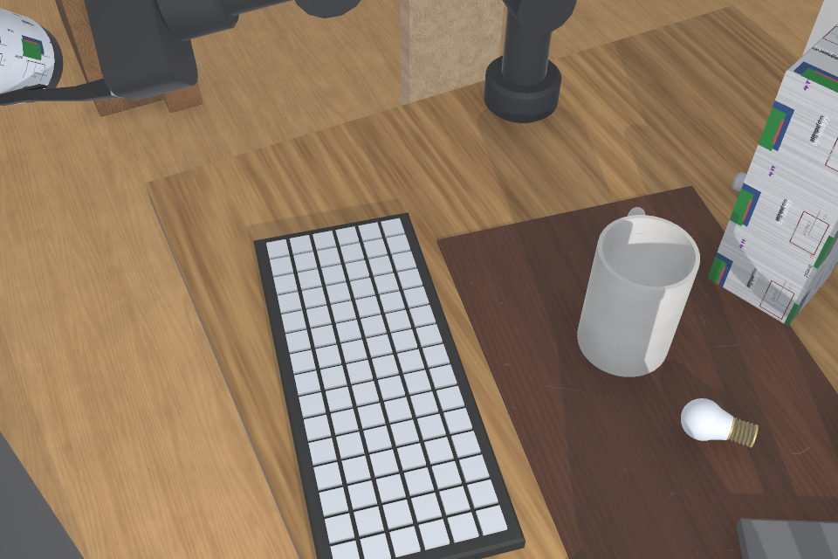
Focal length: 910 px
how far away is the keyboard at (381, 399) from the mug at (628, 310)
18 centimeters
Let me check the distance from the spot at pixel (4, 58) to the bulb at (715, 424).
55 centimeters
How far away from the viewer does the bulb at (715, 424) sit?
62 centimeters
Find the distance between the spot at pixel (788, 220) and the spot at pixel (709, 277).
10 centimeters
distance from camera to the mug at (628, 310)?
62 centimeters
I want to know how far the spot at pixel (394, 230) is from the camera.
75 centimeters
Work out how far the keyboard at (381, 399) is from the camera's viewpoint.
64 centimeters
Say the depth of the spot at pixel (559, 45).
212 centimeters
